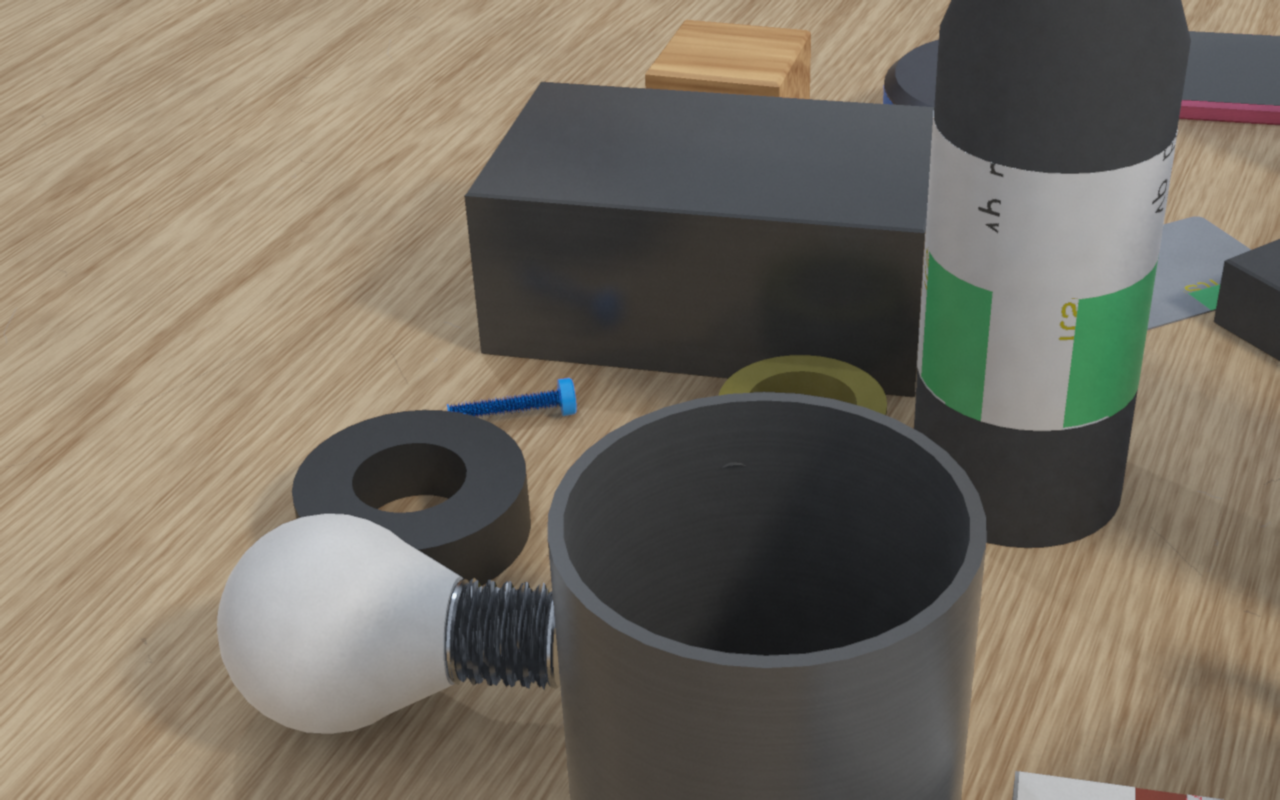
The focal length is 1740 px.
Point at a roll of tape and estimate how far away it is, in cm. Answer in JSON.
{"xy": [429, 468], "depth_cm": 50.2}
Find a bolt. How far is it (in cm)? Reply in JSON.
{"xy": [527, 402], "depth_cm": 53.3}
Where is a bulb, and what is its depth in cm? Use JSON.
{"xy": [370, 626], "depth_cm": 40.1}
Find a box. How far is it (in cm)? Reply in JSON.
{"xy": [703, 232], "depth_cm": 52.2}
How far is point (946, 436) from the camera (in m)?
0.471
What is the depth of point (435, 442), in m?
0.496
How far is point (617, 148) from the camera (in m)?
0.556
